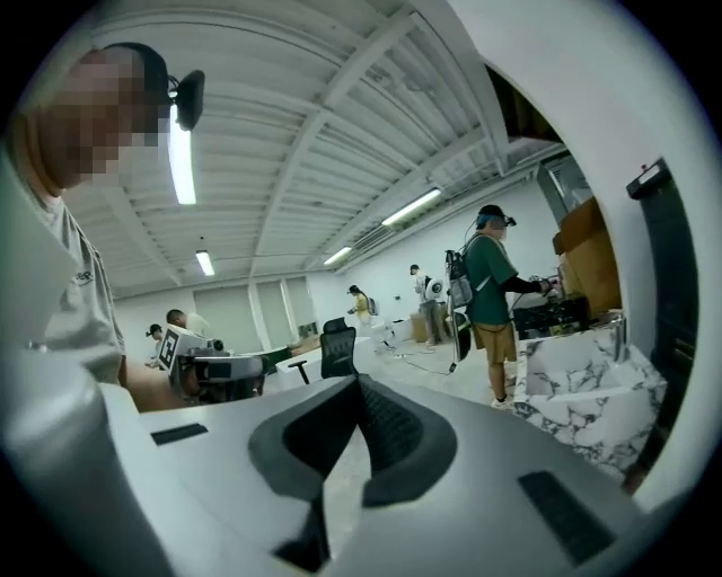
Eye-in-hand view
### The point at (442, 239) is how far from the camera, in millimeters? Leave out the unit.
3457

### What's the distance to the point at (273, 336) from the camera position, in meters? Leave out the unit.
4.531

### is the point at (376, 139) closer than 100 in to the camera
yes

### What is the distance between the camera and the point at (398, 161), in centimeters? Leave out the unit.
198.4

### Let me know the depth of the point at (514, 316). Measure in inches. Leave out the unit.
35.9

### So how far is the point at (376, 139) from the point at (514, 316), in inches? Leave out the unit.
83.8

